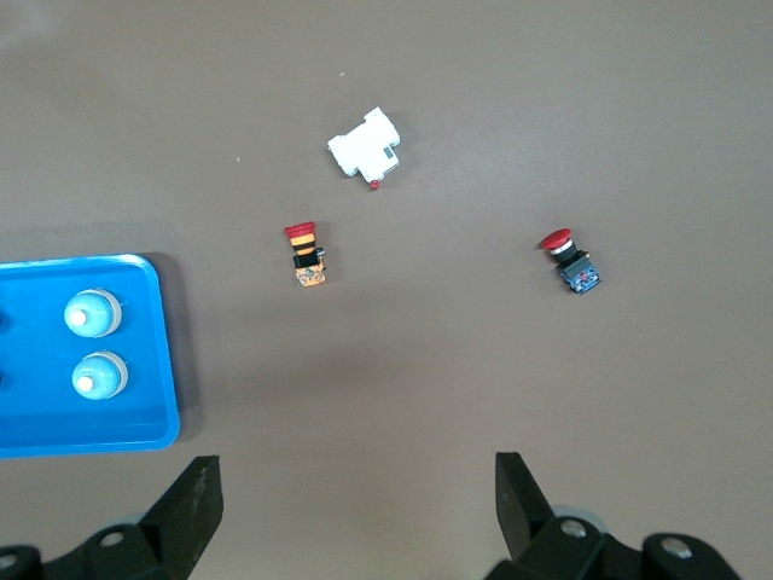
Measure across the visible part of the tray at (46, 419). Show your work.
Actual size ~ 26.6 cm
Opposite edges: (80, 258), (90, 452)
Size in the image = sqrt((90 - 80)**2 + (452 - 258)**2) = 194 px
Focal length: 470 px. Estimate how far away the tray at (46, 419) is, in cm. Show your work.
Depth = focal length * actual size / size in the image = 470 * 26.6 / 194 = 64.4 cm
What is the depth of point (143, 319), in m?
0.623
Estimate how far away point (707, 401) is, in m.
0.608
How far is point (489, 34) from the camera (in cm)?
55.2
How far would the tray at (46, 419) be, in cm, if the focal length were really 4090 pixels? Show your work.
Depth = focal length * actual size / size in the image = 4090 * 26.6 / 194 = 560.8 cm
